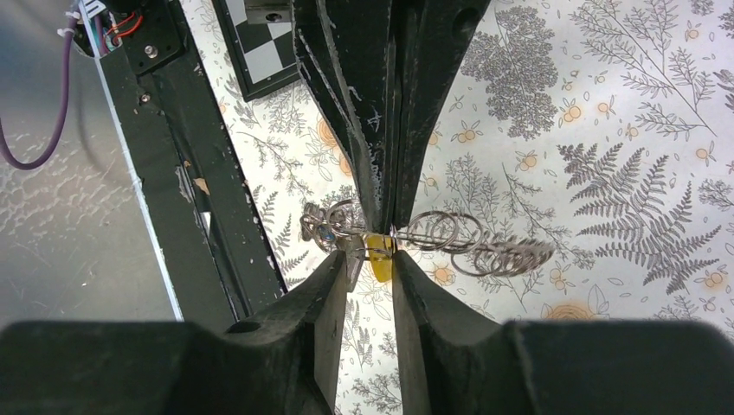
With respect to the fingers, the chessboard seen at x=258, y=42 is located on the left.
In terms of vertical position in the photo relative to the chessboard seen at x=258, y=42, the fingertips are further down.
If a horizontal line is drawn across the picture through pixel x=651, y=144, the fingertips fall below it.
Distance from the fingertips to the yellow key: 0.6 inches.
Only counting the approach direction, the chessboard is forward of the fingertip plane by 12.1 inches.
